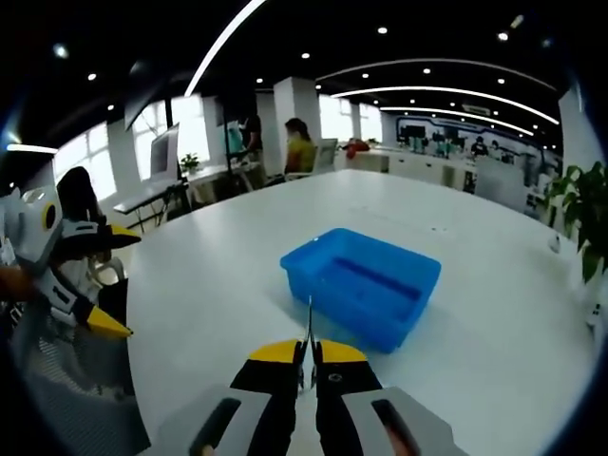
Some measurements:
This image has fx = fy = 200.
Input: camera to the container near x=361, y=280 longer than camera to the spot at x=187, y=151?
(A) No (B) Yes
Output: A
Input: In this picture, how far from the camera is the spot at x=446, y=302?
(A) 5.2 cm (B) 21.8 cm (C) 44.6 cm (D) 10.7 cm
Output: B
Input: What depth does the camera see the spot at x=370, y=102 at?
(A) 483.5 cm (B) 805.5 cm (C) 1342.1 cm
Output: A
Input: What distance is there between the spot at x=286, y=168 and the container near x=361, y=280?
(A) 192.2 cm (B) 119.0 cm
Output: A
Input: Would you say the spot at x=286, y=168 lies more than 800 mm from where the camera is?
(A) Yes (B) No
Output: A
